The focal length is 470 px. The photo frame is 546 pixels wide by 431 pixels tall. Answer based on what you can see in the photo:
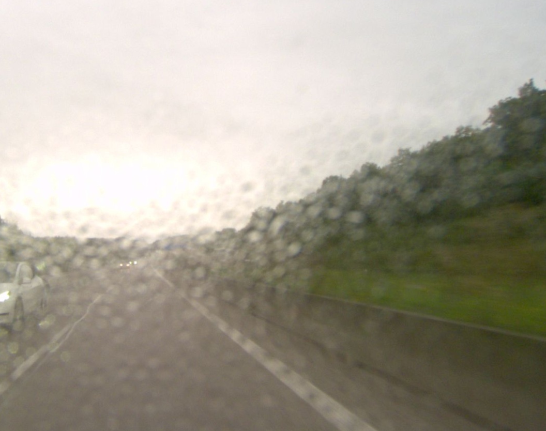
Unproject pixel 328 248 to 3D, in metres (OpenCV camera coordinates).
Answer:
(7.56, 5.65, 81.27)

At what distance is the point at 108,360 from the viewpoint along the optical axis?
7164mm

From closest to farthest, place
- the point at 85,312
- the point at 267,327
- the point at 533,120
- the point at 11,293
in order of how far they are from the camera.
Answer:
the point at 11,293, the point at 267,327, the point at 85,312, the point at 533,120

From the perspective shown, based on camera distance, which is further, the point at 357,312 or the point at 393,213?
the point at 393,213

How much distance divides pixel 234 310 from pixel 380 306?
24.9 feet

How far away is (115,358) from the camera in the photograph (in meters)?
7.31

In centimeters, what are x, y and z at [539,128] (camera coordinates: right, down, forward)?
(2609, -846, 6104)

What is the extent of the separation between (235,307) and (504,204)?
45.0 metres

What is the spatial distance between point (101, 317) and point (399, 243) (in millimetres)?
48700

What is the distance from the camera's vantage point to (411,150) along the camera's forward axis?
88777 mm

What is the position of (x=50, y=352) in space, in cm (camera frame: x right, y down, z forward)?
(-406, 250, 772)

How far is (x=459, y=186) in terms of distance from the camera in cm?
7412

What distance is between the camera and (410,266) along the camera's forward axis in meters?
49.4

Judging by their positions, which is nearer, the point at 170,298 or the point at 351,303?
the point at 351,303

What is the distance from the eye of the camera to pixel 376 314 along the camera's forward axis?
7306 millimetres

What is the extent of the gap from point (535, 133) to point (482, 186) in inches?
451

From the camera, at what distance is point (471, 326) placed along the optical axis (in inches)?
253

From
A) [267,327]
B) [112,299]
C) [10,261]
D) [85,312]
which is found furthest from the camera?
[10,261]

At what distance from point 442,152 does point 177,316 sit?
209 ft

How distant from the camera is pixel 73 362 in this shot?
7045 millimetres

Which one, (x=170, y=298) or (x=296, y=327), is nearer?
(x=296, y=327)

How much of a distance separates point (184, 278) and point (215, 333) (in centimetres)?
2248

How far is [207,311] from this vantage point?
14413 mm
